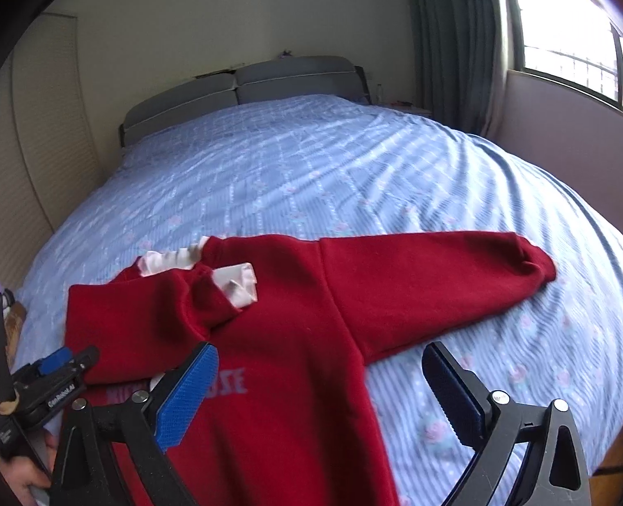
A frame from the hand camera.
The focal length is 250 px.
Assess if the spot at pixel (270, 405) is at a larger distance from the camera than the spot at pixel (340, 444). (yes/no)
yes
Estimate the camera's range to the spot at pixel (422, 290). (in centimeters)
22.9
Of the two, the spot at pixel (399, 404) and the spot at pixel (396, 97), which is closest to the camera?
spot at pixel (399, 404)
